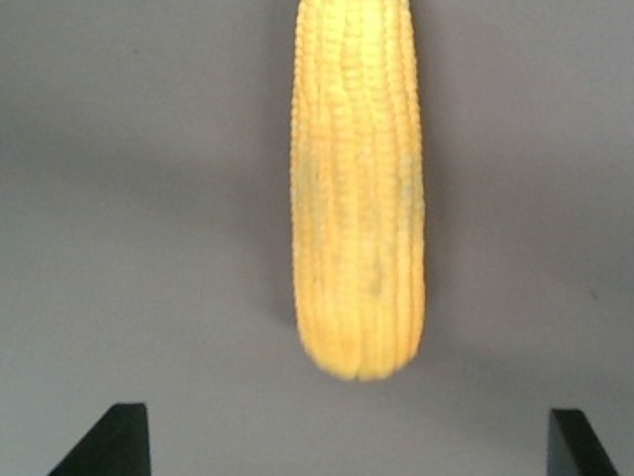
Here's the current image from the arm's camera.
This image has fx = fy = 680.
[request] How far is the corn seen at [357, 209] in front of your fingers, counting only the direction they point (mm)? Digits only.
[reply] 79
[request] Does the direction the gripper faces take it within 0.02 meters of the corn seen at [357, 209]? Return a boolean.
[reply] false
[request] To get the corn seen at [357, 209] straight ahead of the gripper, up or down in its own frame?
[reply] up
